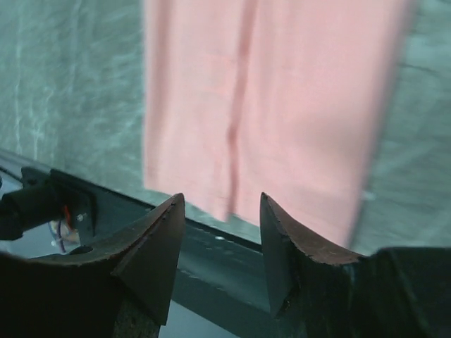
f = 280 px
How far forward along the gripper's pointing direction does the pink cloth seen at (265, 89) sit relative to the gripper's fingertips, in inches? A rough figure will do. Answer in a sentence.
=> In the pointing direction, the distance still to close between the jaws and the pink cloth seen at (265, 89) is 4 inches.
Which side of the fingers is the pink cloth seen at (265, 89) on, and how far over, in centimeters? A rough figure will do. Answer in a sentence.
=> Seen from the wrist camera, the pink cloth seen at (265, 89) is offset from the fingertips by 3 centimeters to the right.
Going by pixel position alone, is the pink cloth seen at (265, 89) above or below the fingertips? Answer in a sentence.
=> In the image, the pink cloth seen at (265, 89) is above the fingertips.
